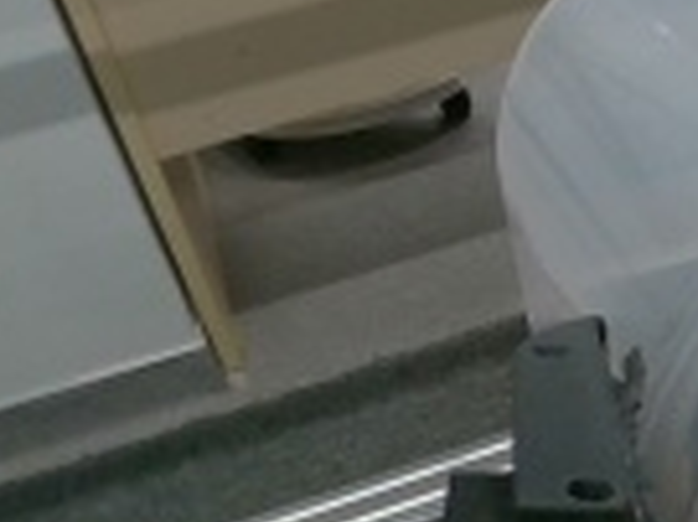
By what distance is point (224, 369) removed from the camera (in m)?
1.489

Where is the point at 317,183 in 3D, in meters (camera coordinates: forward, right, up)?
(1.879, -0.042, 0.124)

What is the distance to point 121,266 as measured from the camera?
1.399 m

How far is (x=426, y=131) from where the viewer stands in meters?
1.932

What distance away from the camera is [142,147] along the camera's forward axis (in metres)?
1.341

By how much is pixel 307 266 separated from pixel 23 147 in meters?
0.502

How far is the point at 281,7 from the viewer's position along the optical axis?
1.299m

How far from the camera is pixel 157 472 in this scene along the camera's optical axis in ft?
4.645

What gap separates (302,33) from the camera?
1.318 m

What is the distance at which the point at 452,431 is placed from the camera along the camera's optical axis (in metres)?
1.352

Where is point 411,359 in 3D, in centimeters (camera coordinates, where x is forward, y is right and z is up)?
(147.1, 8.5, -12.9)

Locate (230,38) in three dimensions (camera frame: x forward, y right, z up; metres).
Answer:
(1.308, -0.124, 0.245)

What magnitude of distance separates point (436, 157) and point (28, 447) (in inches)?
30.33

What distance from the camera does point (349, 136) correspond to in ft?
6.406
